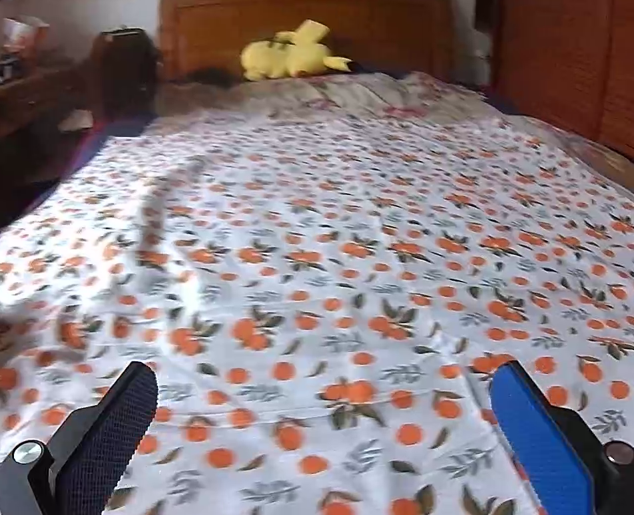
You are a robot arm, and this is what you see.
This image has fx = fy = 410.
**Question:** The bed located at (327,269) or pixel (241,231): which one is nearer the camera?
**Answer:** the bed located at (327,269)

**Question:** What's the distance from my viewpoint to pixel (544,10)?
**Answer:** ~120.9 cm

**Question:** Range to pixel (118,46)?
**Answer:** ~118.6 cm

